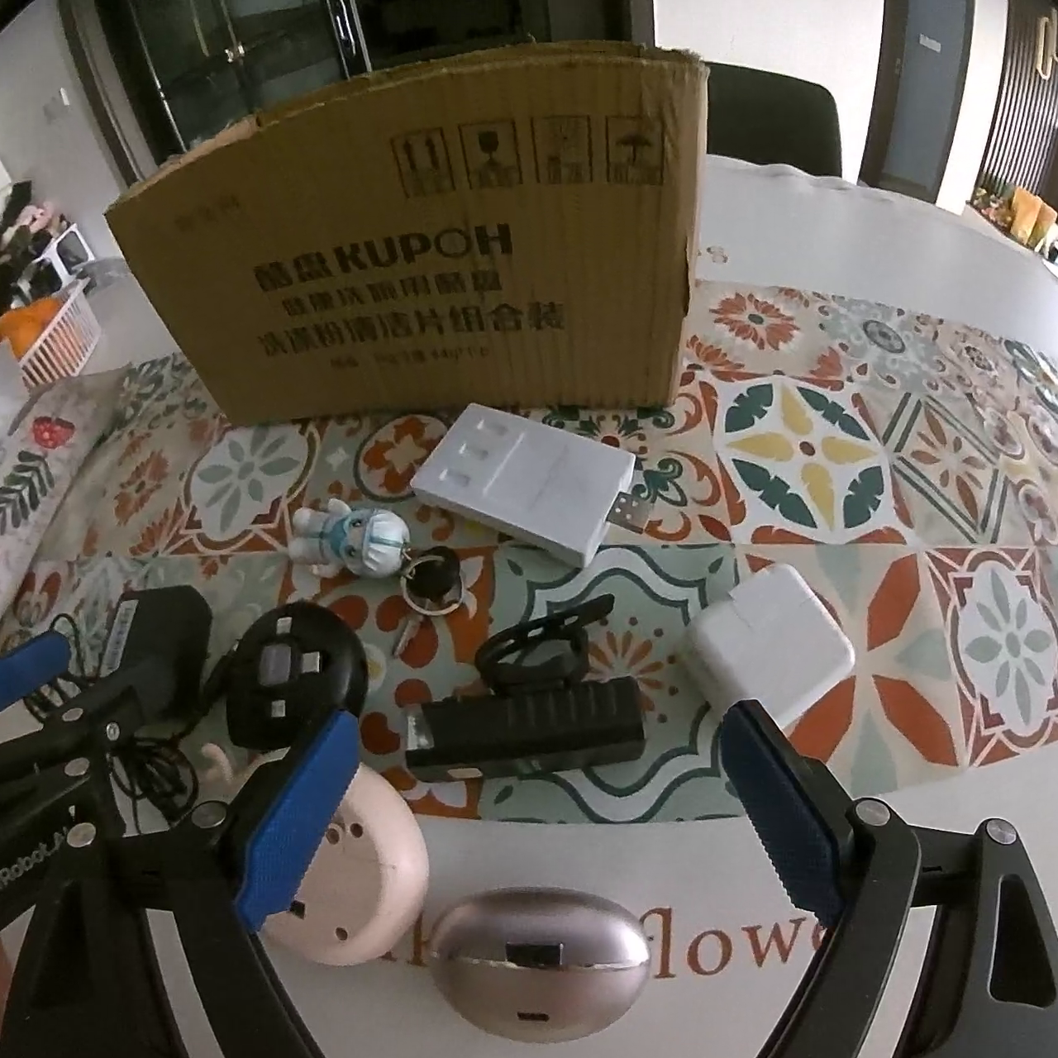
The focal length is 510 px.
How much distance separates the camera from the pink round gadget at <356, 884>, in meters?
0.114
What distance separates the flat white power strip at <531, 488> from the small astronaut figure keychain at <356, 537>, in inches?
2.6
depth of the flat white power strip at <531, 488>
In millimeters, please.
186
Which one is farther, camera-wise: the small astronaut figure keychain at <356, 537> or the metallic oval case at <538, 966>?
small astronaut figure keychain
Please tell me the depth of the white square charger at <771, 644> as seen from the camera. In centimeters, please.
13.8
